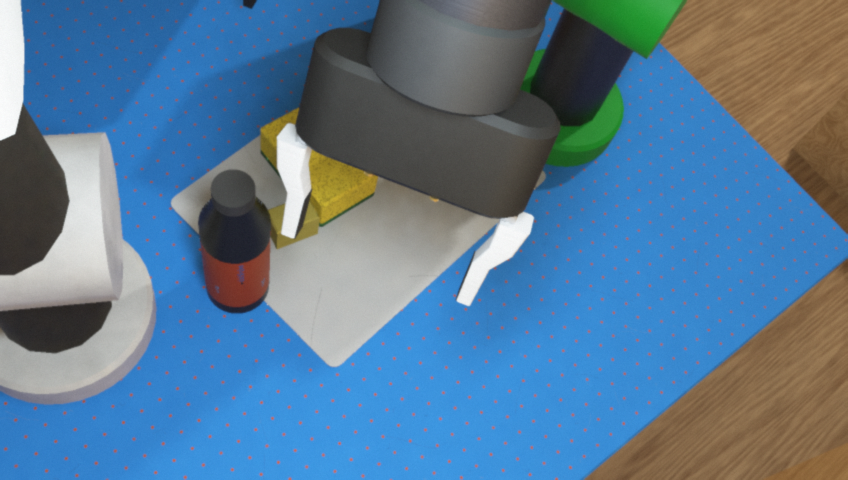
What is the depth value of the bottle located at (235, 243)? [centimetres] Answer in a sentence.
Judging by eye, the bottle located at (235, 243) is 64.3 cm from the camera.

Distance of pixel (34, 145) relative to the bottle located at (235, 243)? [centimetres] Tell me briefly.
The bottle located at (235, 243) and pixel (34, 145) are 21.3 cm apart.

From where this photo was taken, how far away is pixel (469, 302)? [centimetres] Tell me briefly.
The camera sees pixel (469, 302) at a depth of 48.4 cm.

Estimate the distance between the camera and pixel (364, 184). [centimetres] Tell me briefly.
Pixel (364, 184) has a depth from the camera of 78.4 cm.

Would you say pixel (275, 303) sits under 30 cm away from the camera? (Y/N)
N

what's the real distance pixel (14, 385) to pixel (562, 92)
[centimetres] Answer in a sentence.
The actual distance between pixel (14, 385) and pixel (562, 92) is close to 50.8 cm.

